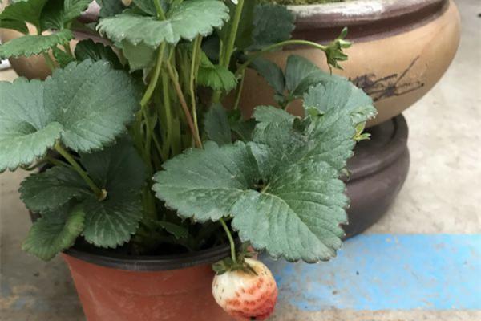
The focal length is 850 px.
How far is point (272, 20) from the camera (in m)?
0.55
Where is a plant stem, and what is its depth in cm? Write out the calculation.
Location: (193, 79)
Opposite edges: (196, 131), (197, 36)
Span in the image = √((197 − 196)² + (131 − 36)²) = 95 px
Real span ≈ 5.3 cm
Distance from the camera = focal length × real span / span in the image = 850 × 5.3 / 95 = 47.4 cm
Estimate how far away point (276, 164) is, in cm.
46.3
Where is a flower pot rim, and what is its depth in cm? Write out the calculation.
Location: (151, 259)
Opposite edges: (63, 253), (228, 254)
Span in the image = √((228 − 63)² + (254 − 253)²) = 165 px
Real span ≈ 9.8 cm
Distance from the camera = focal length × real span / span in the image = 850 × 9.8 / 165 = 50.5 cm
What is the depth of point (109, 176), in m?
0.50
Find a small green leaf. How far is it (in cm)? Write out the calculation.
Location: (119, 196)
Opposite edges: (107, 246), (121, 140)
Span in the image = √((121 − 107)² + (246 − 140)²) = 107 px
Real span ≈ 6.2 cm
Distance from the camera = focal length × real span / span in the image = 850 × 6.2 / 107 = 49.3 cm
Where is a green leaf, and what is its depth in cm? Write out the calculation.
Location: (270, 184)
Opposite edges: (155, 189), (341, 181)
Span in the image = √((341 − 155)² + (189 − 181)²) = 186 px
Real span ≈ 9.8 cm
Distance from the camera = focal length × real span / span in the image = 850 × 9.8 / 186 = 44.8 cm
